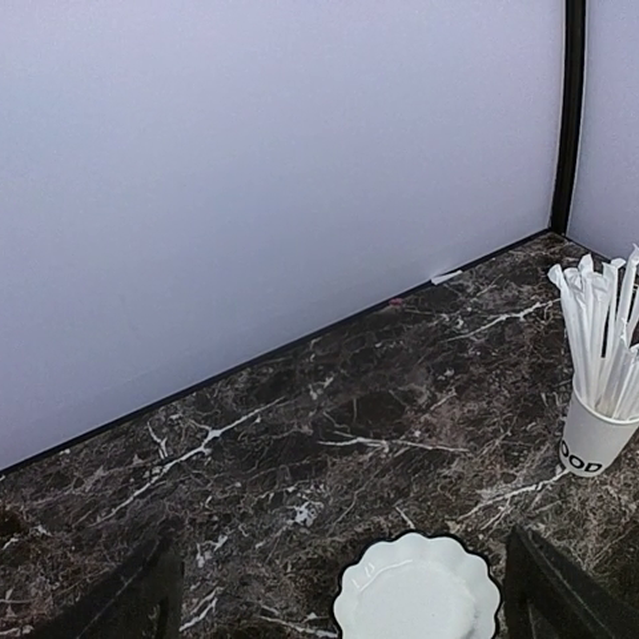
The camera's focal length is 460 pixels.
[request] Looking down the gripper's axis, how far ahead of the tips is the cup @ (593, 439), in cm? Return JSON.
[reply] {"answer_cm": 24.2}
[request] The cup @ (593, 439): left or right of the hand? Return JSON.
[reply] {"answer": "right"}
